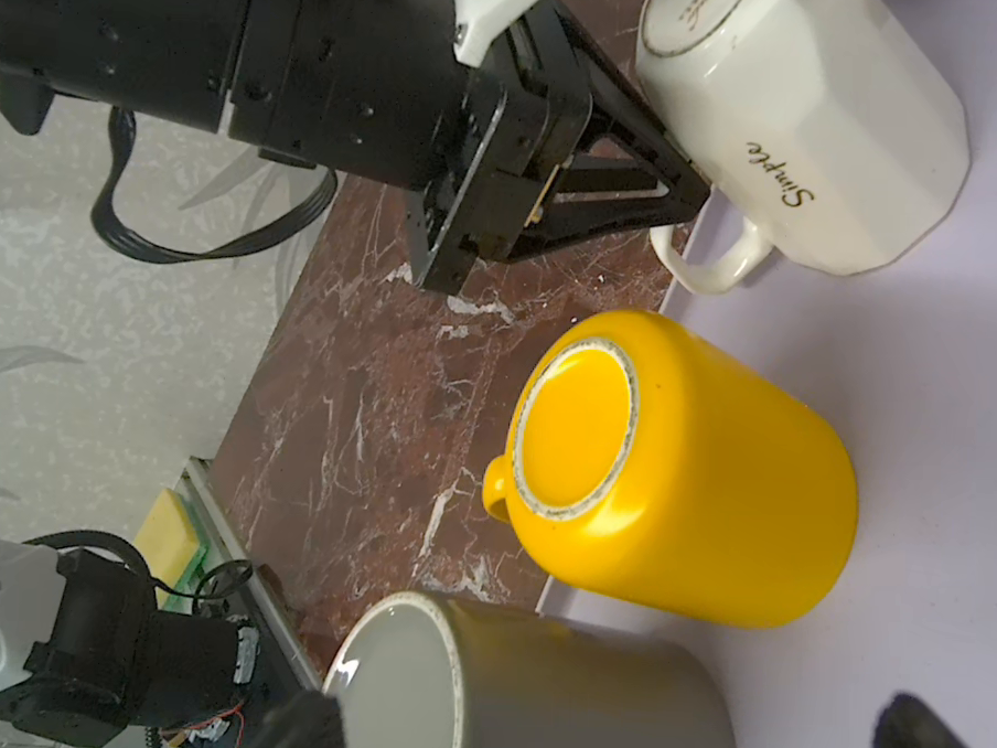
In a mirror-image copy of the picture, is the base-up grey mug at pixel x=538, y=743 farther left than the white mug at pixel x=795, y=89?
[A] no
[B] yes
[A] no
If the arm swaps the places of the base-up grey mug at pixel x=538, y=743 and the white mug at pixel x=795, y=89, which way does the white mug at pixel x=795, y=89 travel in the image, left or right?
[A] left
[B] right
[A] left
If you convert top-origin pixel y to y-up coordinates using y' = height - y, which has the smaller y', the base-up grey mug at pixel x=538, y=743 or the yellow mug at pixel x=671, y=484?
[A] the yellow mug
[B] the base-up grey mug
[B] the base-up grey mug
